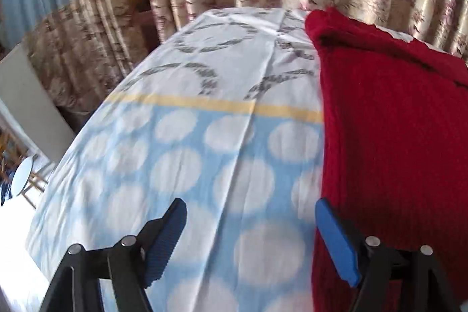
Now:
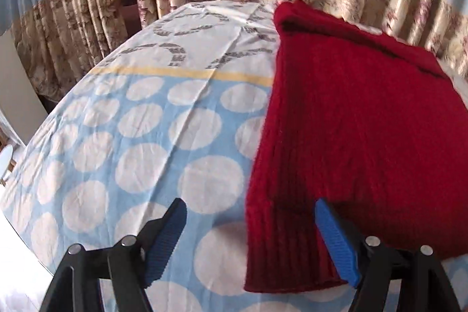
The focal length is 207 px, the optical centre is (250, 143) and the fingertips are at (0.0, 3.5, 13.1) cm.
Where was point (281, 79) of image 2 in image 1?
[330, 110]
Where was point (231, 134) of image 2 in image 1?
[286, 192]
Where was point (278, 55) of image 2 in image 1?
[322, 79]
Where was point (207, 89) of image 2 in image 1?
[250, 129]
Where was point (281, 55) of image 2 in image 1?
[325, 78]
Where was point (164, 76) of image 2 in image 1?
[196, 109]
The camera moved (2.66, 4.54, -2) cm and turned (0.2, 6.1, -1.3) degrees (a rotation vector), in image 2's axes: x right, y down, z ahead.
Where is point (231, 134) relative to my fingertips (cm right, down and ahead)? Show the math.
Same point in image 1: (286, 192)
Lens distortion: small
With the camera's turn undone = (286, 192) rotated by (-0.2, -6.1, 1.3) degrees = (263, 193)
Disparity in y = 193 - 134 = 59 px
Pixels from centre = 193 - 143 = 50 px
Depth = (focal length × move down - pixels from centre × move ahead) / disparity = (207 × 4.54 - 50 × (-2)) / 59 = (939.78 - (-100)) / 59 = 1039.78 / 59 = 17.6 cm
Right of the camera = (x - centre x) × depth / focal length = (231 - 250) × 17.6 / 207 = -1.6 cm
Down from the camera = (y - centre y) × depth / focal length = (134 - 143) × 17.6 / 207 = -0.8 cm
From the fingertips = (right, down, depth) - fingertips = (-1.6, -0.8, 17.6) - (0.0, 3.5, 13.1) = (-1.6, -4.3, 4.5) cm
If I closed now, would that point be between the fingertips? no
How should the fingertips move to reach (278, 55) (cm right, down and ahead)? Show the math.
Same point in image 1: (322, 79)
Lens distortion: too large to triangulate
Depth by eye ≈ 25.4 cm
Right of the camera ≈ 3.7 cm
Down from the camera ≈ -11.6 cm
From the fingertips = (right, down, depth) - fingertips = (3.7, -11.6, 25.4) - (0.0, 3.5, 13.1) = (3.7, -15.1, 12.3) cm
If I closed now, would that point be between the fingertips? no
